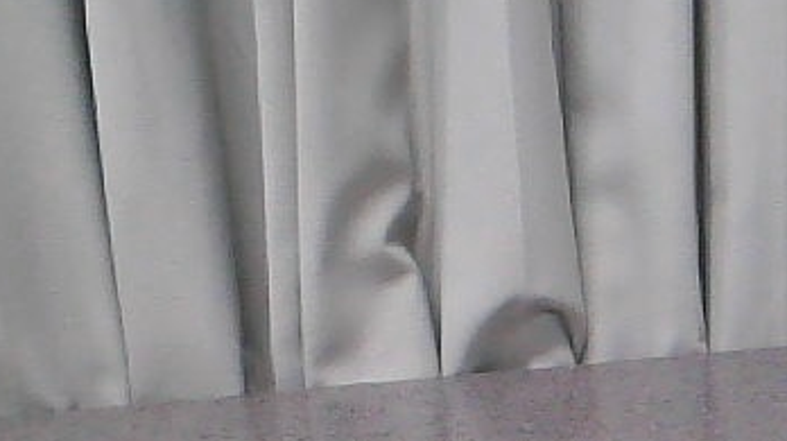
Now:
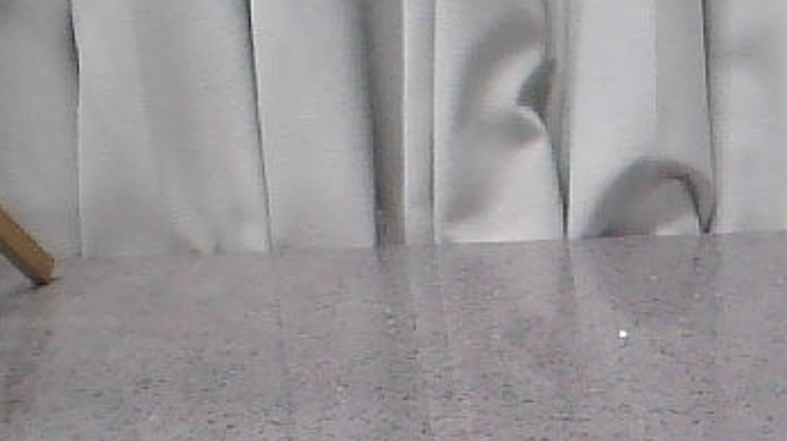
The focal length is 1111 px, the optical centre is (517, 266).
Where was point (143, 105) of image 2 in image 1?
out of view
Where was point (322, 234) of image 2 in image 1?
[186, 383]
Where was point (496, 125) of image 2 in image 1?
[364, 265]
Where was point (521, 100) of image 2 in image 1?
[389, 238]
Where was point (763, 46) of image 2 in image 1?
[625, 181]
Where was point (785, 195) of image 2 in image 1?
[655, 323]
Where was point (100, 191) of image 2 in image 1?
out of view
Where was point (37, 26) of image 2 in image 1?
out of view
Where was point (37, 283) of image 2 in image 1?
out of view
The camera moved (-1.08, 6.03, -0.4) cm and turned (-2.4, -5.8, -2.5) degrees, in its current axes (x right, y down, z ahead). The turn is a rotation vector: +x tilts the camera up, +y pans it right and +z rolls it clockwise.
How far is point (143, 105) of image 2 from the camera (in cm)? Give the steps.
Match in image 1: out of view, so can't triangulate
Depth ≈ 72.4 cm
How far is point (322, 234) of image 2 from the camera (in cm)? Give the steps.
Match in image 1: (186, 383)
Lens distortion: small
Without the rotation = (186, 383) rotated by (2.4, 5.8, 2.5) degrees = (302, 322)
Shift in y = 322 − 234 = 88 px
Pixels from centre = 322 − 266 = 56 px
Depth = (focal length × move down − pixels from centre × move ahead) ÷ shift = (1111 × 6.03 − 56 × (-0.4)) ÷ 88 = (6699.33 − (-22.4)) ÷ 88 = 6721.73 ÷ 88 = 76.4 cm
